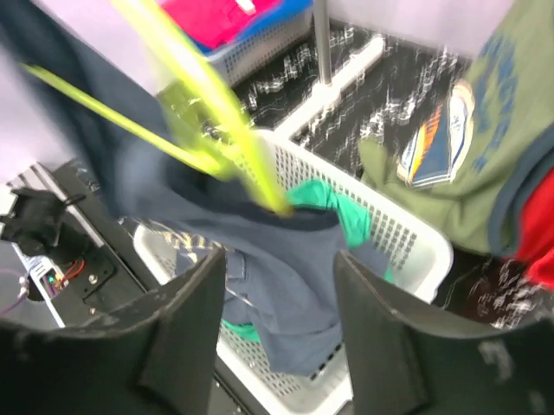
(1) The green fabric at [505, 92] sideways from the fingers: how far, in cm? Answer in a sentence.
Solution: Taken left-right from the claw, the green fabric at [505, 92] is located 25.0 centimeters right.
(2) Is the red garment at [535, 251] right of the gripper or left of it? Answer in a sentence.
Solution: To bring the tool in line with the red garment at [535, 251], nudge it right.
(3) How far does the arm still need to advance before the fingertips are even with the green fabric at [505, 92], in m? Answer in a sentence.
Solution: Ignoring sideways offset, the green fabric at [505, 92] is ahead of the fingertips along the gripper's pointing direction by 0.254 meters.
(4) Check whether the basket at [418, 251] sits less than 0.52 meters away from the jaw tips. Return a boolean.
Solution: True
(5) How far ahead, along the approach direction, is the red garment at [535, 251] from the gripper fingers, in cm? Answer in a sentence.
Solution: The approach depth from the fingertips to the red garment at [535, 251] is about 11.6 centimeters.
